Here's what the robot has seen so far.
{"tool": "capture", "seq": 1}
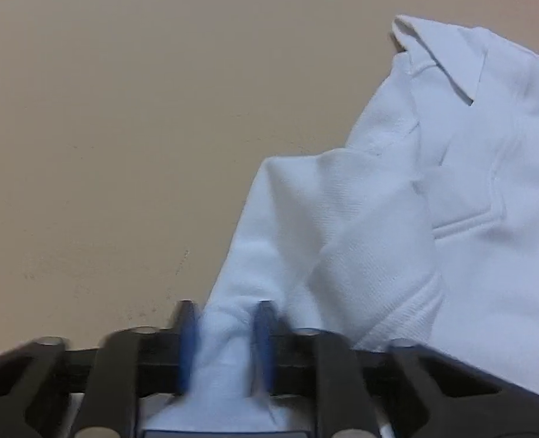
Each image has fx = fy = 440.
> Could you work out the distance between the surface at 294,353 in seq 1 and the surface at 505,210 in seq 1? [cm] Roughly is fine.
That's roughly 16cm.
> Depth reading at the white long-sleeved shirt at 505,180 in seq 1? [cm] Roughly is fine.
That's 22cm.
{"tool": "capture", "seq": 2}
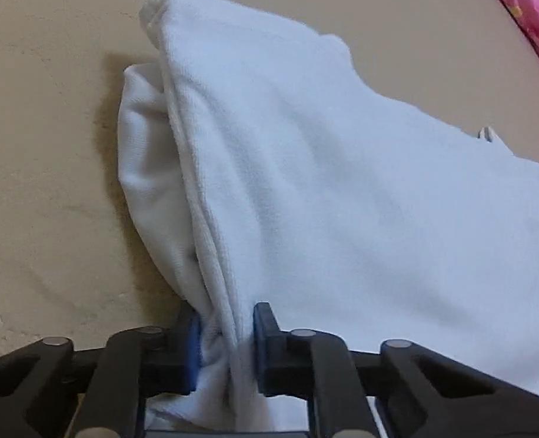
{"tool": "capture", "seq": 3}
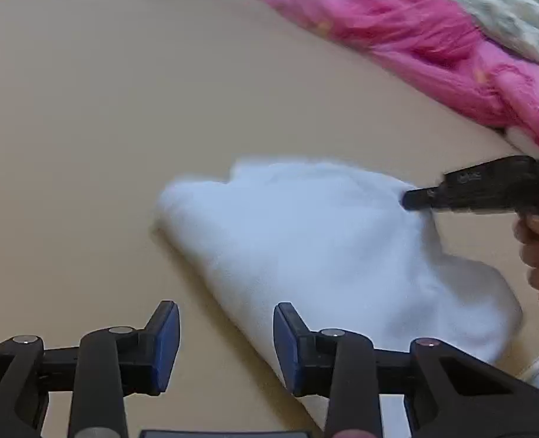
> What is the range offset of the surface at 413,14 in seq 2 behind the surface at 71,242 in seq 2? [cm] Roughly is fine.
32cm farther.
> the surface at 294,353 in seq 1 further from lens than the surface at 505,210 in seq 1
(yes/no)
no
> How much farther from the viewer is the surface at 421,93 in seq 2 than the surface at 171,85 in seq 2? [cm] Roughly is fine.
Roughly 22cm farther from the camera.
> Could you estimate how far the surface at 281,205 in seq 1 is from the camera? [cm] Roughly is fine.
Roughly 18cm from the viewpoint.
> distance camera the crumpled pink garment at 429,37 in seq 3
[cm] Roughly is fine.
The depth is 112cm.
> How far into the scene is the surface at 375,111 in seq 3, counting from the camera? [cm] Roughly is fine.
Around 82cm.
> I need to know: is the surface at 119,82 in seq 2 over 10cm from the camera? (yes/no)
yes
